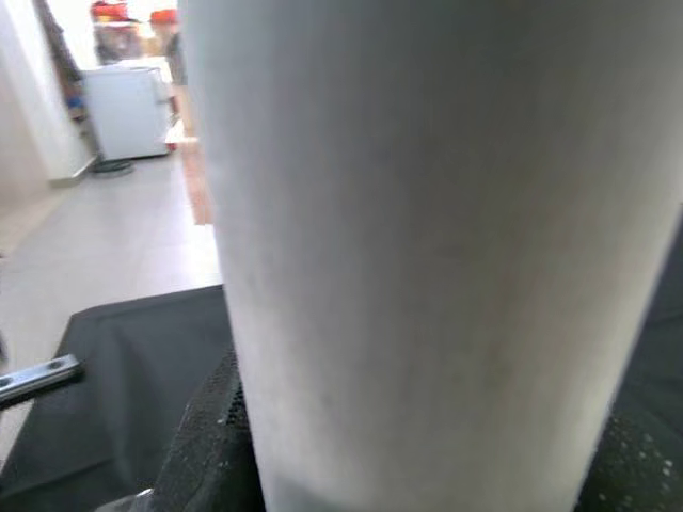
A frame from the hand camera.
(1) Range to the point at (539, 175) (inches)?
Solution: Looks like 1.7 inches.
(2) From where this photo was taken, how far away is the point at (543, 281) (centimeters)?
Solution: The depth is 4.7 centimeters.
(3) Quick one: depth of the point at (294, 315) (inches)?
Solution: Roughly 2.1 inches from the viewpoint.
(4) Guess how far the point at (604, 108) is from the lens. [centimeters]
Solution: I'd estimate 4.0 centimeters.
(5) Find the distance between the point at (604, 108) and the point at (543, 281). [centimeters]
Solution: They're about 1.8 centimeters apart.
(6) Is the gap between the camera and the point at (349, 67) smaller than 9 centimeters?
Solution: Yes
